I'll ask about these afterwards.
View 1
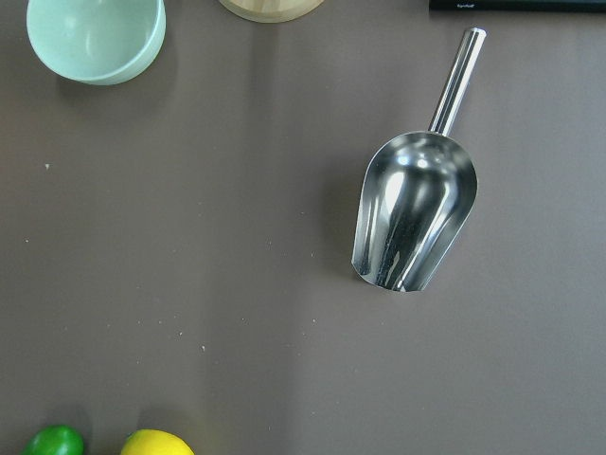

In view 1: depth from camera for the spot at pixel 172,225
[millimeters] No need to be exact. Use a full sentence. The distance between the lens and the spot at pixel 172,225 is 450mm.
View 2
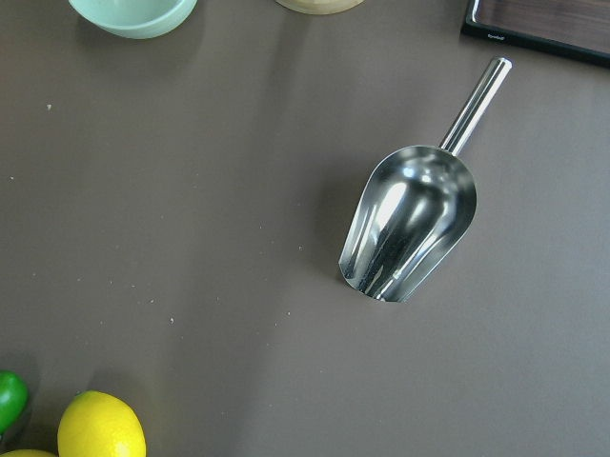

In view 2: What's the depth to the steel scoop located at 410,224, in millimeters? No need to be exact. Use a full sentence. The range from the camera to the steel scoop located at 410,224 is 407mm.
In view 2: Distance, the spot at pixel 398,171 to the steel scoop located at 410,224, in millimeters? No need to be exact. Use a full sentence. The straight-line distance between the spot at pixel 398,171 and the steel scoop located at 410,224 is 49mm.
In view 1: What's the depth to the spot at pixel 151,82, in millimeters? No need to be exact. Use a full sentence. The range from the camera to the spot at pixel 151,82 is 463mm.
